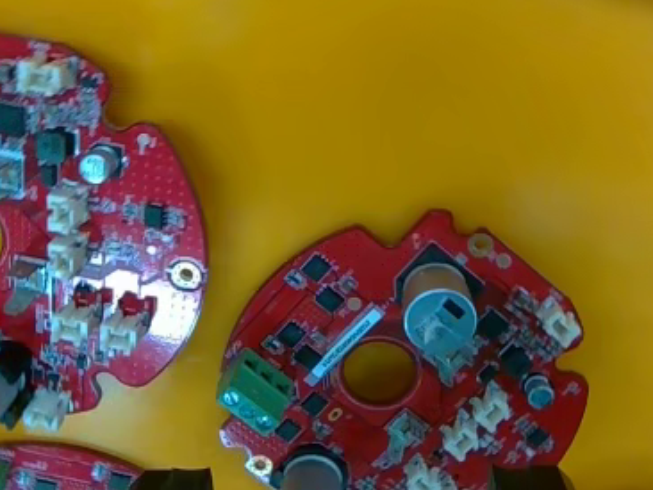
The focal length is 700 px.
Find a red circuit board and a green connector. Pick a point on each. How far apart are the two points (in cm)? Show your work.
Red circuit board: pixel (364, 277), depth: about 16.9 cm
Green connector: pixel (256, 392), depth: about 16.5 cm
Gap across the image: about 3.7 cm
Depth gap = 16.9 - 16.5 = 0.4 cm
Straight-line distance = sqrt(gap across the image^2 + depth gap^2) = sqrt(3.7^2 + 0.4^2) = 3.7 cm
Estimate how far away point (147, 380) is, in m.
0.161
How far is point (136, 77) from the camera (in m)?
0.149
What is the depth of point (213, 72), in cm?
15.0
